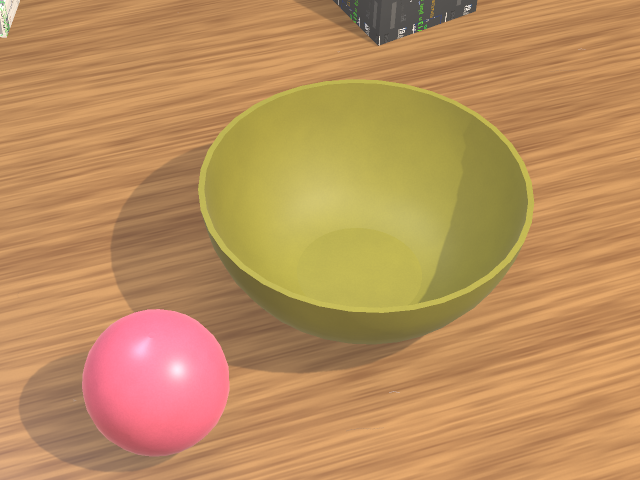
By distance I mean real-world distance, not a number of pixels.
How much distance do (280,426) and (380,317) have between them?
78mm

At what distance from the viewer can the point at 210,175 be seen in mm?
660

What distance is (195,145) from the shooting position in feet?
2.512

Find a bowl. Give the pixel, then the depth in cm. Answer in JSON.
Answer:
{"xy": [365, 208], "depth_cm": 72.4}

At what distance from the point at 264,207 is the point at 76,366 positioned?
131 millimetres

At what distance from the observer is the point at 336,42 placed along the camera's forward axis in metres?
0.837

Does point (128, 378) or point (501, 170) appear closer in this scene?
point (128, 378)

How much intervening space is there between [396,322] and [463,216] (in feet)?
0.388

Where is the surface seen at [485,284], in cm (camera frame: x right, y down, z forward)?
(7.6, 2.0, 61.0)

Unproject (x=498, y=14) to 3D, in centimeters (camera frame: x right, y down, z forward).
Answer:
(11.6, -14.7, 86.3)

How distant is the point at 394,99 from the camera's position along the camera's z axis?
0.708m

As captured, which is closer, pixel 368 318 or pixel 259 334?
pixel 368 318

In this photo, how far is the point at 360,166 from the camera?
724 mm

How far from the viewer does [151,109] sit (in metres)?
0.786

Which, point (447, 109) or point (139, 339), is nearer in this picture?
point (139, 339)

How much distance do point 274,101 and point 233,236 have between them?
0.076 meters

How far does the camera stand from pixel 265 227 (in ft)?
2.297

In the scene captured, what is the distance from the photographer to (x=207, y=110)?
2.583 ft
